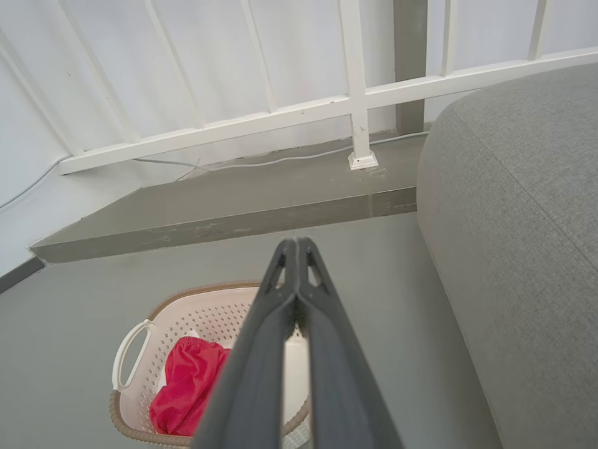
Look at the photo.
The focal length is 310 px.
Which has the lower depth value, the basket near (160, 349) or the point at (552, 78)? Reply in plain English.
The point at (552, 78) is closer to the camera.
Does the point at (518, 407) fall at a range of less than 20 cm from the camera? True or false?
False.
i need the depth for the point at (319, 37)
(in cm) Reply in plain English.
About 83.0 cm.
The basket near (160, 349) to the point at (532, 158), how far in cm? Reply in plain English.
approx 55.3 cm
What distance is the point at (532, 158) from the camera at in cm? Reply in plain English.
The camera is 29.3 cm from the point at (532, 158).
